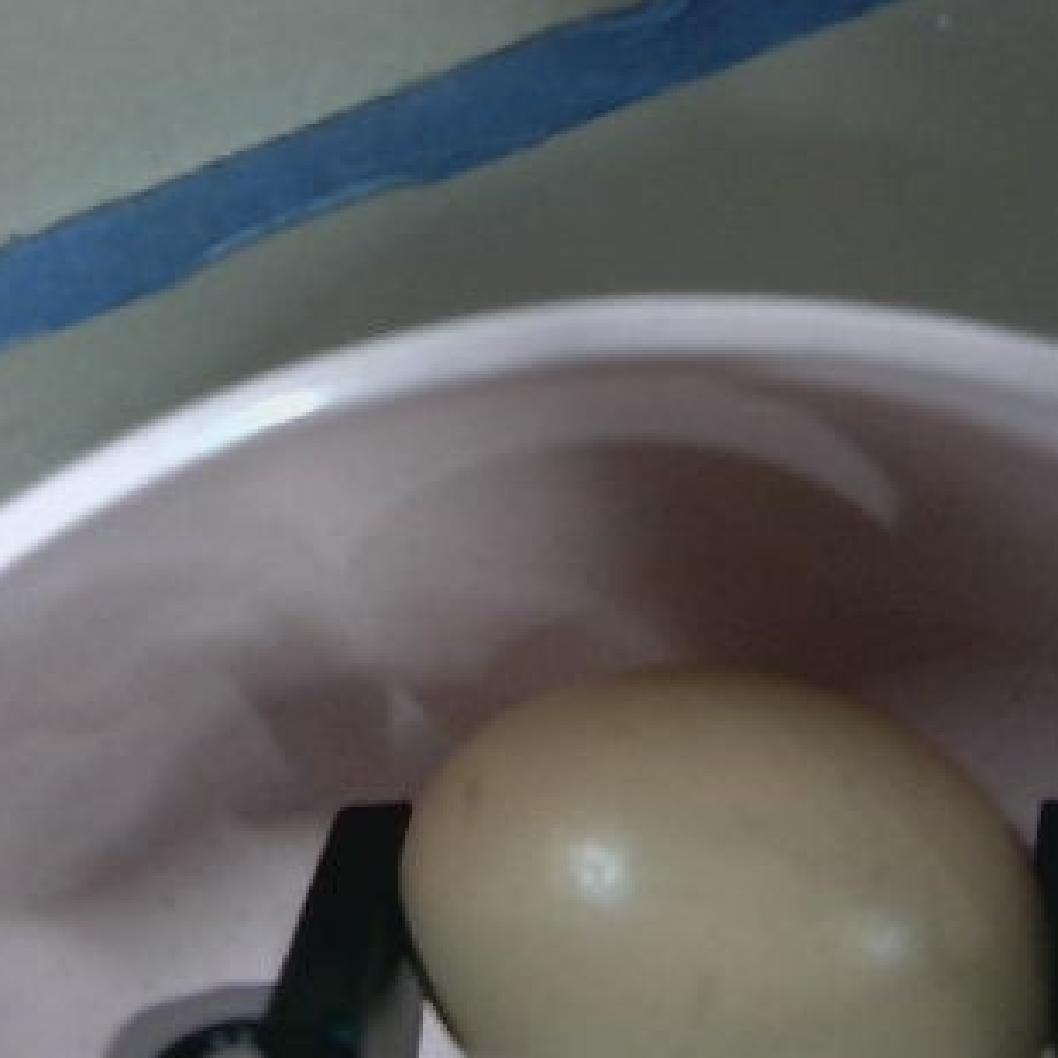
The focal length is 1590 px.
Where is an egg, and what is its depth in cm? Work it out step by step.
Position in the image: (712, 901)
Edges: (407, 905), (1039, 905)
Span in pixels = 1039 − 407 = 632 px
Actual span ≈ 5.2 cm
Depth = focal length × actual span ÷ span in pixels = 1590 × 5.2 ÷ 632 = 13.1 cm
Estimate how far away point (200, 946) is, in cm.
15.8
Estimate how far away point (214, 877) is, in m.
0.16
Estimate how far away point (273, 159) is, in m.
0.16
